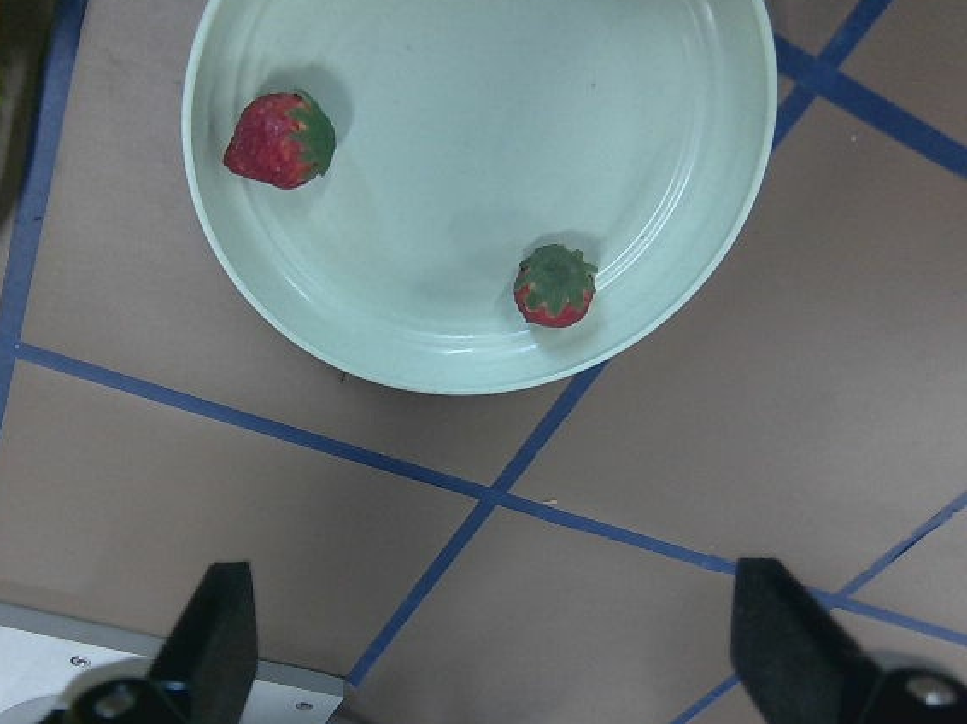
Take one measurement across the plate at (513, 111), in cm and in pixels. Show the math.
Actual span ≈ 19.4 cm
Opposite edges: (188, 184), (759, 184)
Span in the image = 759 − 188 = 571 px
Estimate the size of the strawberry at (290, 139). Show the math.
Actual span ≈ 3.1 cm
Opposite edges: (238, 122), (332, 154)
Span in the image = √((332 − 238)² + (154 − 122)²) = 99 px
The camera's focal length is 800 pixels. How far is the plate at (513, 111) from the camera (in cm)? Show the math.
Depth = focal length × actual span / span in the image = 800 × 19.4 / 571 = 27.2 cm
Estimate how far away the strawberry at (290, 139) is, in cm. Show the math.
Depth = focal length × actual span / span in the image = 800 × 3.1 / 99 = 25.1 cm
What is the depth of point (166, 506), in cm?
40.2
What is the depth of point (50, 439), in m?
0.370
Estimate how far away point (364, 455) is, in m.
0.386
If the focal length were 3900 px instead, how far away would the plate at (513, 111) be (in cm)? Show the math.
Depth = focal length × actual span / span in the image = 3900 × 19.4 / 571 = 132.5 cm
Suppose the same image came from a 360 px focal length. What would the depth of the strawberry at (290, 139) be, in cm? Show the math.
Depth = focal length × actual span / span in the image = 360 × 3.1 / 99 = 11.3 cm
